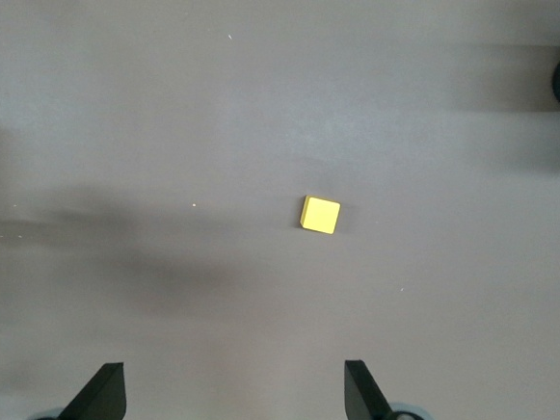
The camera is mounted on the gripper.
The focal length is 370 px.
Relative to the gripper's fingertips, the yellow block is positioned 11 cm to the right, 4 cm up and 43 cm forward.
